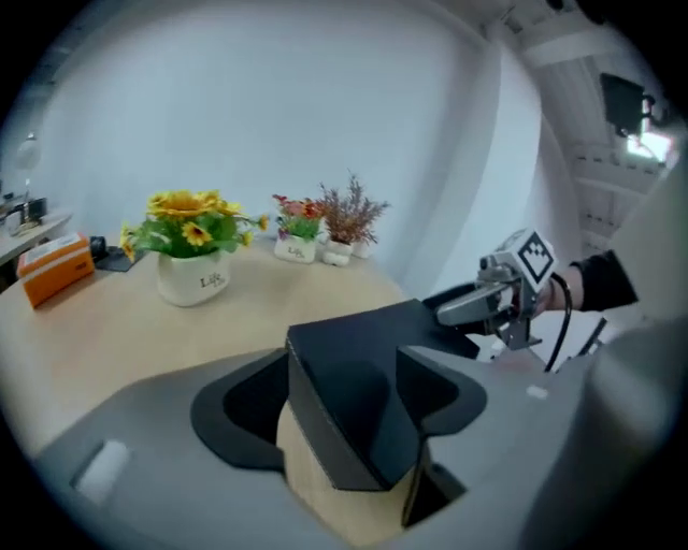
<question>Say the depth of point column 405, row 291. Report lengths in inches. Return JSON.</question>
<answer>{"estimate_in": 38.2}</answer>
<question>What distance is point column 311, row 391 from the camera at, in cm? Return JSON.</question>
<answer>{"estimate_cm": 8.7}</answer>
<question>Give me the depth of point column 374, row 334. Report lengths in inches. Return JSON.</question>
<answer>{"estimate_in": 5.5}</answer>
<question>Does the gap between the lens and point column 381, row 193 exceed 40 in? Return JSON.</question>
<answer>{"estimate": false}</answer>
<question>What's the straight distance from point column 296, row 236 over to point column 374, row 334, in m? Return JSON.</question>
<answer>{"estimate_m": 0.378}</answer>
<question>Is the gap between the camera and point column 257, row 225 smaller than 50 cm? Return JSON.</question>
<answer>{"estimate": true}</answer>
